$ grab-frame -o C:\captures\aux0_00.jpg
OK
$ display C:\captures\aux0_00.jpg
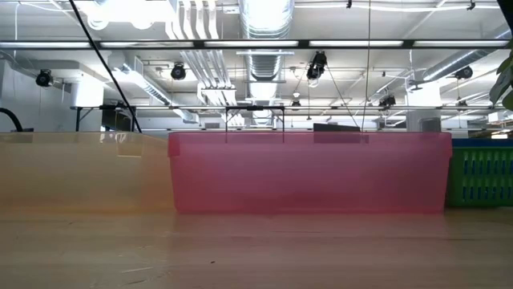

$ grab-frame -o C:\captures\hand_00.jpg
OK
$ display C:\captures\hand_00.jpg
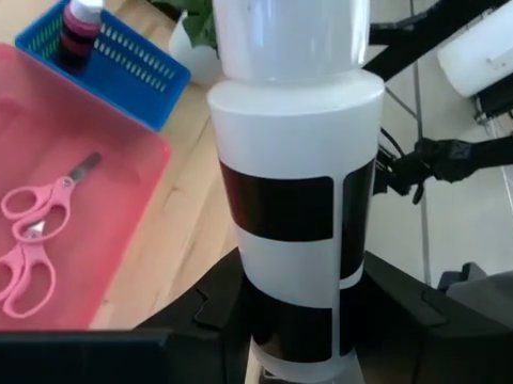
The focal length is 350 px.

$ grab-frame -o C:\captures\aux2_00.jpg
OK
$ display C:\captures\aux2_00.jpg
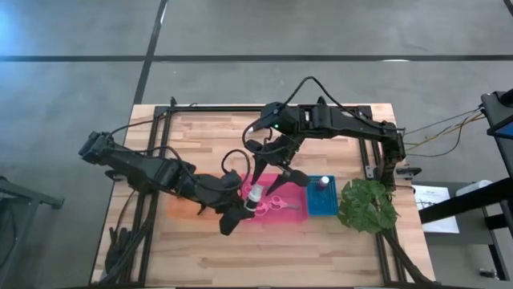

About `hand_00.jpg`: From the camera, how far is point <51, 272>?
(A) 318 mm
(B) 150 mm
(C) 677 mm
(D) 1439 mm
(A)
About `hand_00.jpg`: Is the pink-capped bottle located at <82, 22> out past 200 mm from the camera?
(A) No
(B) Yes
(B)
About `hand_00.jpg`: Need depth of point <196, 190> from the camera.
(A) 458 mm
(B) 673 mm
(A)
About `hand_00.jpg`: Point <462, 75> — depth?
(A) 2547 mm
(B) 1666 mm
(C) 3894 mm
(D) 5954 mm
(C)
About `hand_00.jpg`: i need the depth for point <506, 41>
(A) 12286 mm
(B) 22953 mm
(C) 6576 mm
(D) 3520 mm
(D)
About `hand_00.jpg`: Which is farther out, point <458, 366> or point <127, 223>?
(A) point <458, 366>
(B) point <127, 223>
(B)
